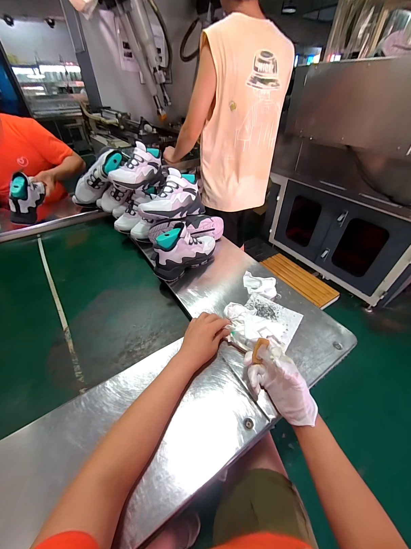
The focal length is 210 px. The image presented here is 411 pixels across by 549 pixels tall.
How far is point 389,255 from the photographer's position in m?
1.241

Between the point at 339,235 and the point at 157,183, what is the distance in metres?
1.269

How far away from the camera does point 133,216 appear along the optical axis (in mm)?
815

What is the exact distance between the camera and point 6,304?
59.1cm

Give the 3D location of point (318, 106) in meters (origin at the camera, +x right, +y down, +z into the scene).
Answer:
(0.566, -0.838, 1.061)

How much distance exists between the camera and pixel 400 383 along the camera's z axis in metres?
1.394

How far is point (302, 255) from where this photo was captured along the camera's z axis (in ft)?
5.746

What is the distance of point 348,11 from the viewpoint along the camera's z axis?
1.010m

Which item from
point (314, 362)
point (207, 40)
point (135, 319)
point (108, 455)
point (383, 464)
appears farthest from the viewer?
point (383, 464)

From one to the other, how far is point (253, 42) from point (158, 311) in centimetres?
89.6

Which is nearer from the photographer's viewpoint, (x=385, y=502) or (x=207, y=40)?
(x=207, y=40)

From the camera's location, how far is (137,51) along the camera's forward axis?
3.614 feet

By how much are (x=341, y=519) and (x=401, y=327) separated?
151.8cm

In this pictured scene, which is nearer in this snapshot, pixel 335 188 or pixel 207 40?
pixel 207 40

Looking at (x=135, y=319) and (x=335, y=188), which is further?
(x=335, y=188)

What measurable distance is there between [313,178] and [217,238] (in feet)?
3.423

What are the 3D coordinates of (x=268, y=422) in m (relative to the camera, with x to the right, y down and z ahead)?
(0.110, 0.260, 0.376)

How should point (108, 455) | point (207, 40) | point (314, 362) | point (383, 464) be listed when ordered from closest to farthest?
1. point (108, 455)
2. point (314, 362)
3. point (207, 40)
4. point (383, 464)

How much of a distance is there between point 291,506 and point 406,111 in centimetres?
149.3

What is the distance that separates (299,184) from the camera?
1.519 metres

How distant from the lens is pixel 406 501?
1.166 meters

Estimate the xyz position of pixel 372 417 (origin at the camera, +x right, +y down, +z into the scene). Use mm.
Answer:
(1159, 990, 1476)

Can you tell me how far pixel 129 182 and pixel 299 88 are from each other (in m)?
1.008
